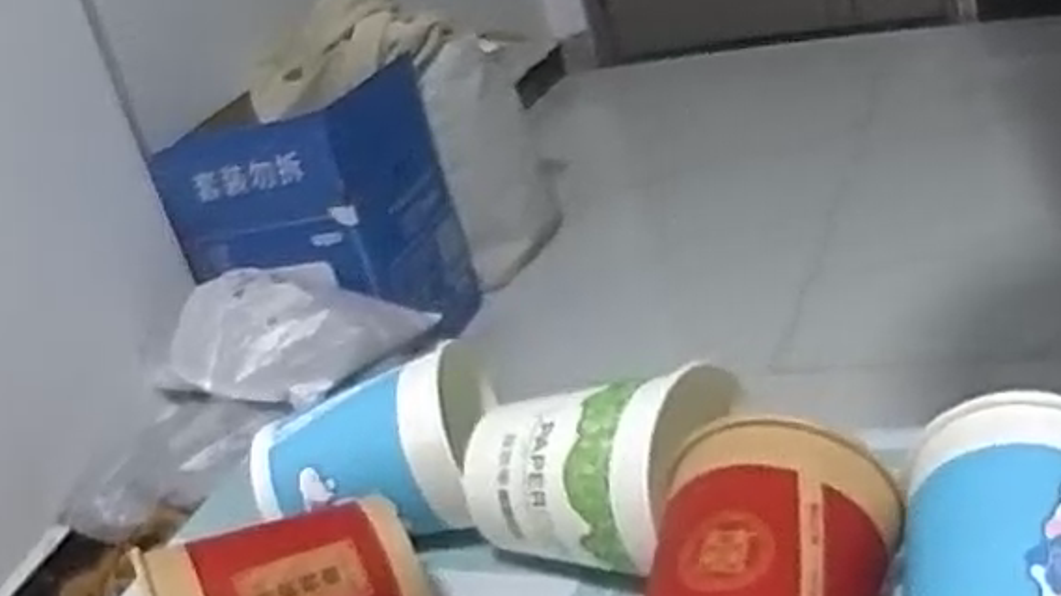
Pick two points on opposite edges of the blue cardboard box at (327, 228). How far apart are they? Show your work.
Physical size ≈ 36.7 cm
Opposite edges: (194, 273), (447, 188)
Size in pixels = √((447 - 194)² + (273 - 188)²) = 267 px
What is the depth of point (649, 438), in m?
0.344
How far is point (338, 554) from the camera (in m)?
0.349
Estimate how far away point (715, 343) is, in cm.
144.1
